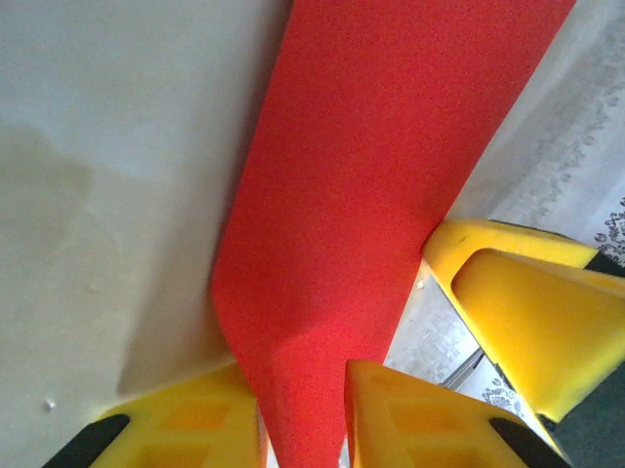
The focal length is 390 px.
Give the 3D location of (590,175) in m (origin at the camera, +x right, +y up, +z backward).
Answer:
(0.332, 0.072, -0.444)

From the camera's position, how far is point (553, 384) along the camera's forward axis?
8.5 cm

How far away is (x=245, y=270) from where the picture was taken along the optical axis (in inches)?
2.83

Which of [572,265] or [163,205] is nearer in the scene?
[163,205]

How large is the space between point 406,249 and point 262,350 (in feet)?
0.203

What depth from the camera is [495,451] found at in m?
0.055

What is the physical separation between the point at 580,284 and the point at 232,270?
0.077 meters

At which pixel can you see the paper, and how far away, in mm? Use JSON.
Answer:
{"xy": [371, 195], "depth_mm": 91}

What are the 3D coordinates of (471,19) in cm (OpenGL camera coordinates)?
(3.7, 4.8, -8.5)

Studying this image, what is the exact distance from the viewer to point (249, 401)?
6.9 cm

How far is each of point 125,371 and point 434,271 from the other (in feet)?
0.354

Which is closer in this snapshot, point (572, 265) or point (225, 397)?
point (225, 397)

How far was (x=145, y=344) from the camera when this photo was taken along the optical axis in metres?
0.065

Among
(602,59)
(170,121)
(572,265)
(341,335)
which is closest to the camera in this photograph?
(170,121)

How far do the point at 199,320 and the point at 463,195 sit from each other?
11.1 cm

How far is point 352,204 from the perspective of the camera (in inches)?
3.41

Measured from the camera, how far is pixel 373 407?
6.7cm

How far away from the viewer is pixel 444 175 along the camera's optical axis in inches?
4.64
